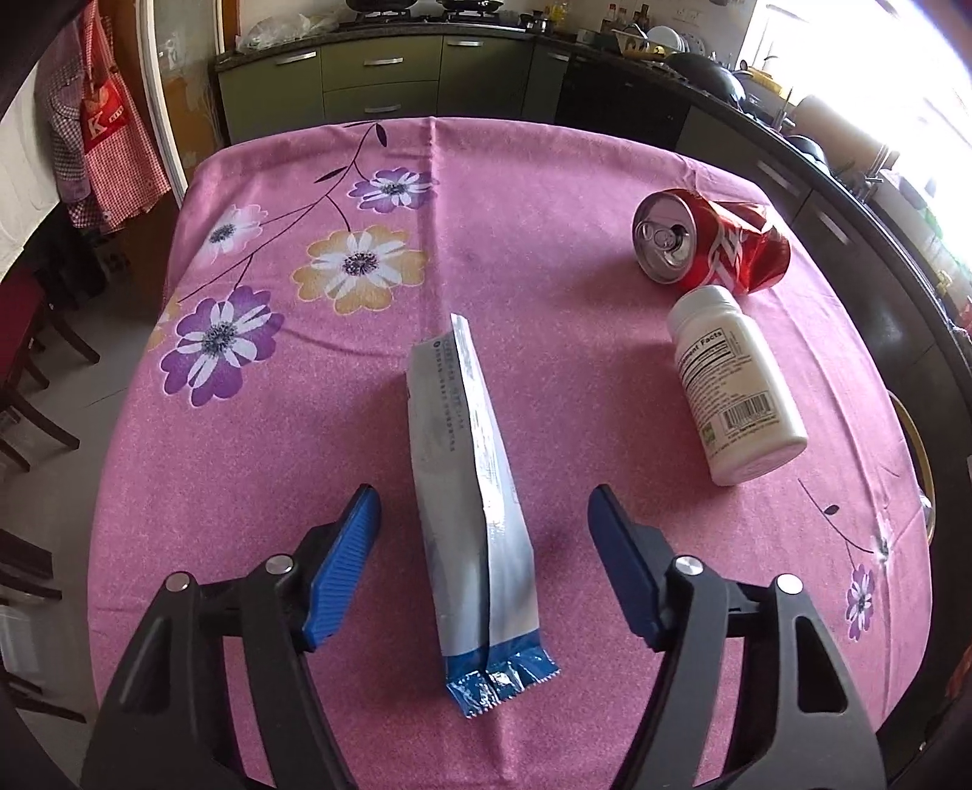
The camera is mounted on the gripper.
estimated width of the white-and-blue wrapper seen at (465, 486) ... 3 centimeters
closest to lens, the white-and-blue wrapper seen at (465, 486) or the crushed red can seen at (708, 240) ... The white-and-blue wrapper
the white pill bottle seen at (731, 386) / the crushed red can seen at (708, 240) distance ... 8 centimeters
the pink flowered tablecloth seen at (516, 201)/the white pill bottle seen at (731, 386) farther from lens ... The pink flowered tablecloth
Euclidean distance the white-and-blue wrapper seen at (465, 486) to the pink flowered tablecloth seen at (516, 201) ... 20 centimeters
